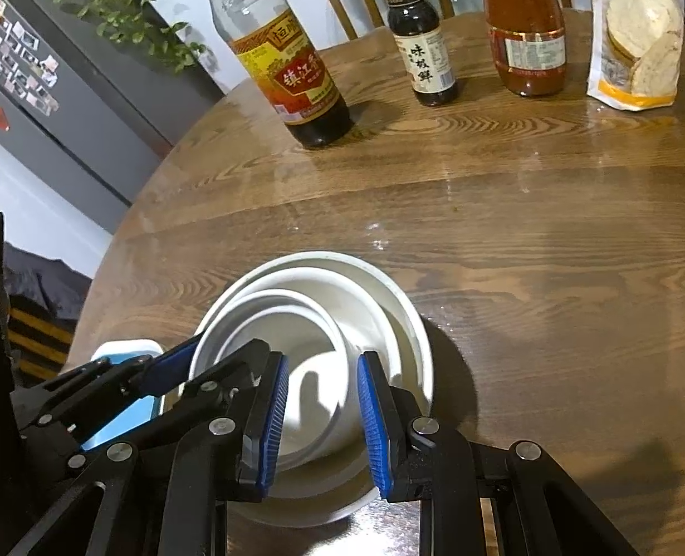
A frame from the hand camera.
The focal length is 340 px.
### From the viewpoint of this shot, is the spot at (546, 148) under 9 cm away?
No.

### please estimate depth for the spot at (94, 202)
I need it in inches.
Approximately 51.4 in.

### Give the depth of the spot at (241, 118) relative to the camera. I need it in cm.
Approximately 43.9 cm.

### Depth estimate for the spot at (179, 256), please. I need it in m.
Approximately 0.338 m.

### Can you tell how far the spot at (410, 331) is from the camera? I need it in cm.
Approximately 15.0 cm.

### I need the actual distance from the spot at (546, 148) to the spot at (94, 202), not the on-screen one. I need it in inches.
Approximately 68.7 in.

